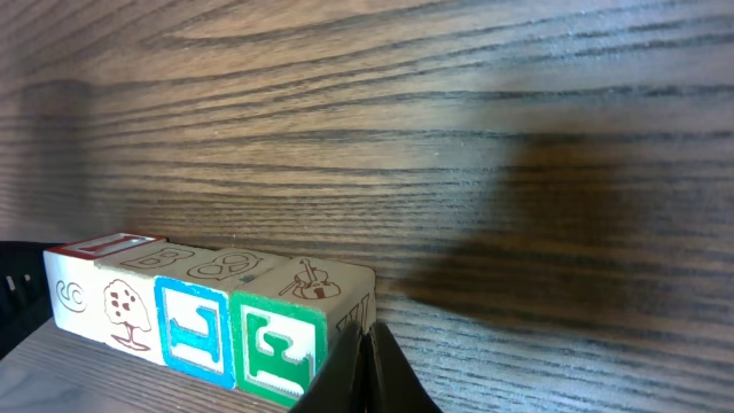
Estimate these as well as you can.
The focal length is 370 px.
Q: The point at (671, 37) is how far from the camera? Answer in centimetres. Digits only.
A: 7.5
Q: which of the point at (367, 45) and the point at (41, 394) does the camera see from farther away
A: point at (41, 394)
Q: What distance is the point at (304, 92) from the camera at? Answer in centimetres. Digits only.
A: 11.2
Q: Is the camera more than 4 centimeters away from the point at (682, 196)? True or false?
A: True
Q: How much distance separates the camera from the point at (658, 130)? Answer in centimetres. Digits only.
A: 7.8
